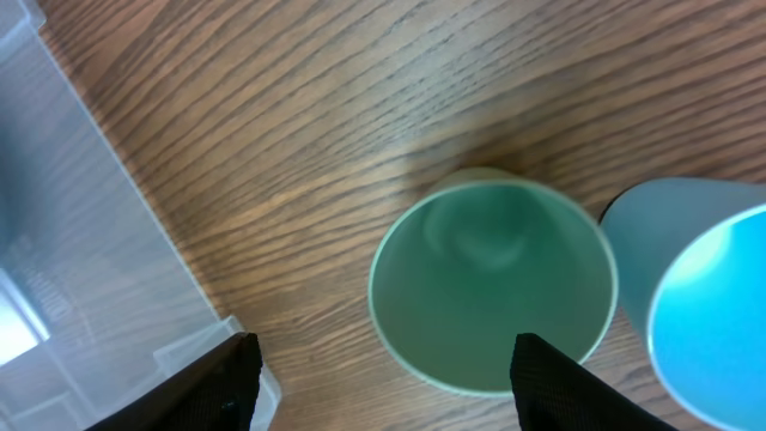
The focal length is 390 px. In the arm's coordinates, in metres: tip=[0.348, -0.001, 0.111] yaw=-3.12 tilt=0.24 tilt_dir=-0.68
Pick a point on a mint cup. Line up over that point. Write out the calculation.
Mint cup: at (493, 269)
Spot straight below the gripper: (410, 254)
Gap right in the picture ≈ 0.039 m
Gap up in the picture ≈ -0.023 m
Picture right, in the arm's axes = (cos(yaw), sin(yaw)) = (cos(-3.12), sin(-3.12)) = (-1.000, -0.022)
Picture up, in the arm's axes = (-sin(yaw), cos(yaw)) = (0.022, -1.000)
Move = gap right · picture right + gap up · picture up = 0.039 · (-1.000, -0.022) + (-0.023) · (0.022, -1.000) = (-0.040, 0.022) m
Target = tip + move = (0.348, -0.001) + (-0.040, 0.022) = (0.308, 0.021) m
Length of the move = √((-0.040)² + 0.022²) = 0.046 m
Lined up already (within 0.02 m)? 0.046 ≥ 0.02, so no
